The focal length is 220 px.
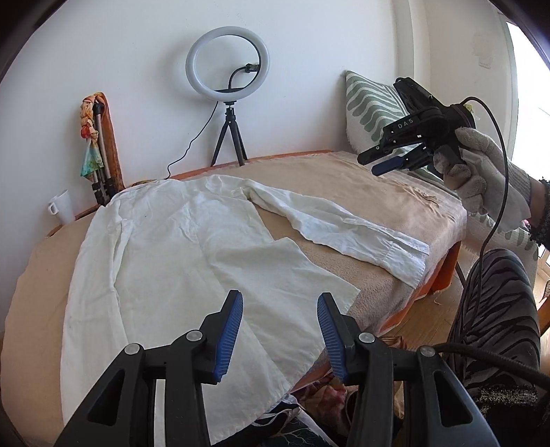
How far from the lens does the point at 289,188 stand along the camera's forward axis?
0.467 m

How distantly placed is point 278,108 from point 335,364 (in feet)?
2.597

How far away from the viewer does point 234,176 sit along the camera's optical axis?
0.499 meters

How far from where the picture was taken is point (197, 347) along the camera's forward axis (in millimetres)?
67

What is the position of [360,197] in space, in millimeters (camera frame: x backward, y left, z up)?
(-429, -182, 57)

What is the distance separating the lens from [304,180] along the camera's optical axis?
0.513m

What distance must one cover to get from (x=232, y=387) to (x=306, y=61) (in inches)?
36.85

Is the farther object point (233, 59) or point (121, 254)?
point (233, 59)

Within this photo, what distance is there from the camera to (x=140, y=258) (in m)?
0.256

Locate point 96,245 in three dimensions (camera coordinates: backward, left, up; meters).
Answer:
(-0.282, 0.320, -0.032)

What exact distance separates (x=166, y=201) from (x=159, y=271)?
231 millimetres

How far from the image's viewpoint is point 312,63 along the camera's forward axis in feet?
2.187

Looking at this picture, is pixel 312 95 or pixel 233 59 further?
pixel 312 95

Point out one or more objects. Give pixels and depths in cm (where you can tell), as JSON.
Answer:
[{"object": "small black tripod", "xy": [230, 119], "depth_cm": 59.2}, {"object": "shirt", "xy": [162, 249], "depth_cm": 27.3}, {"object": "ring light", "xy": [227, 60]}, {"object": "white mug", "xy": [61, 206]}, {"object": "colourful scarf", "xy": [91, 137]}, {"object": "green-patterned pillow", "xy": [370, 106], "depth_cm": 71.5}]

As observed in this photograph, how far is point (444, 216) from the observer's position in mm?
372

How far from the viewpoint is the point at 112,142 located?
0.436 m

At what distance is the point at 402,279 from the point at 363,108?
77.4 cm

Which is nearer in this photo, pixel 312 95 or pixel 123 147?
pixel 123 147
